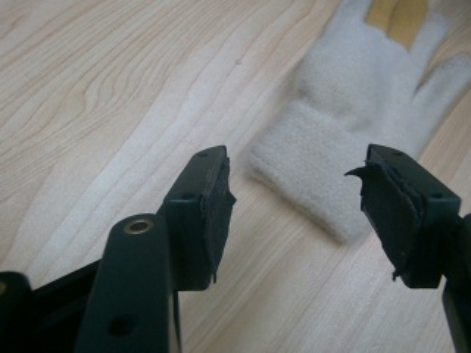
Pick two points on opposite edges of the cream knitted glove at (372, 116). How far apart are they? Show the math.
Physical size ≈ 9.0 cm
Endpoints: (299, 67), (421, 149)
Apparent size = sqrt((421 - 299)^2 + (149 - 67)^2) = 147 px
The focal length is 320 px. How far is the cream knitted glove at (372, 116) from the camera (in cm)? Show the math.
Depth = focal length * physical size / apparent size = 320 * 9.0 / 147 = 19.6 cm
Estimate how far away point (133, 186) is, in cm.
16.9
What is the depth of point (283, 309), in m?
0.157
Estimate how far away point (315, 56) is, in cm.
18.0
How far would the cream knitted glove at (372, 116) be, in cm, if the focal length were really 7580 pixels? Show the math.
Depth = focal length * physical size / apparent size = 7580 * 9.0 / 147 = 464.1 cm
